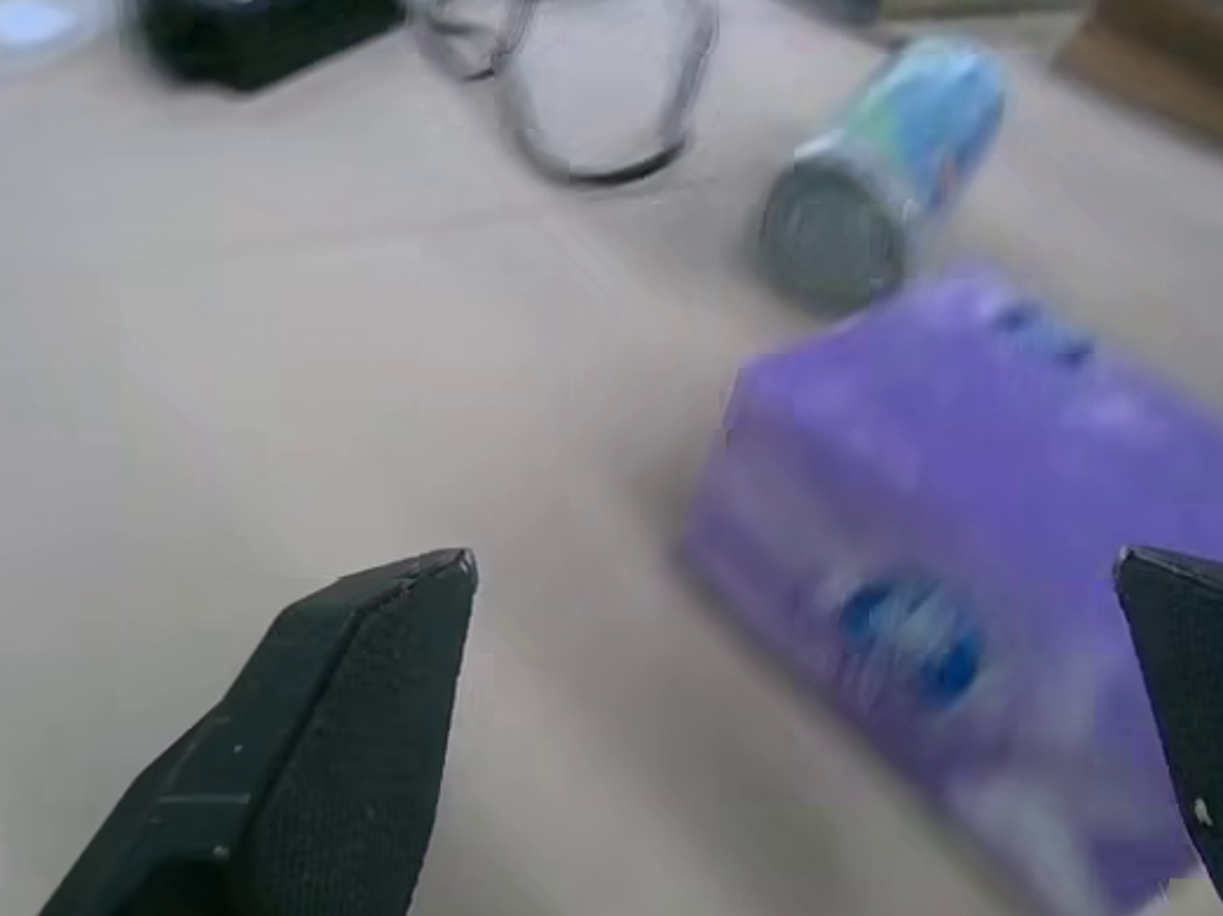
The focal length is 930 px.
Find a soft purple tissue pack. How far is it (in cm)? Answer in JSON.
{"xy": [931, 481], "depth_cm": 16.1}
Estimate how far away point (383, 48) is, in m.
0.36
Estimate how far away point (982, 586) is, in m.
0.15
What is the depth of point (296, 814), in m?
0.06
